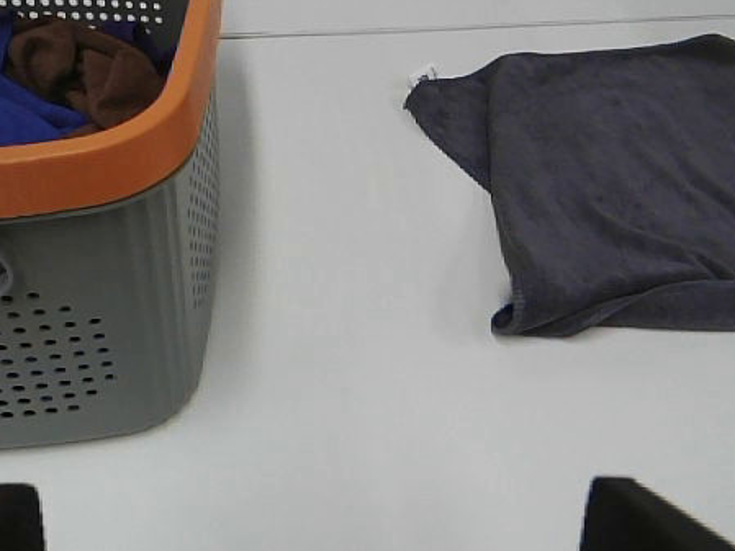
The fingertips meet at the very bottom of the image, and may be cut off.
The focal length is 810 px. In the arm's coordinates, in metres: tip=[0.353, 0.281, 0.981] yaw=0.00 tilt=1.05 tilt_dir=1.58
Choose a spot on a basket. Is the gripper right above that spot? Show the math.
Basket: at (79, 345)
Spot straight below the gripper: below the image
Offset right in the image ≈ -0.100 m
Offset up in the image ≈ 0.167 m
Image right, in the arm's axes = (cos(yaw), sin(yaw)) = (cos(0.00), sin(0.00)) = (1.000, 0.000)
Image up, in the arm's axes = (-sin(yaw), cos(yaw)) = (0.000, 1.000)
Move = offset right × image right + offset up × image up = -0.100 × (1.000, 0.000) + 0.167 × (0.000, 1.000) = (-0.100, 0.167) m
Goal = tip + move = (0.353, 0.281) + (-0.100, 0.167) = (0.253, 0.448) m
Length of the move = √((-0.100)² + 0.167²) = 0.195 m
Lined up (within 0.02 m)? 0.195 ≥ 0.02, so no
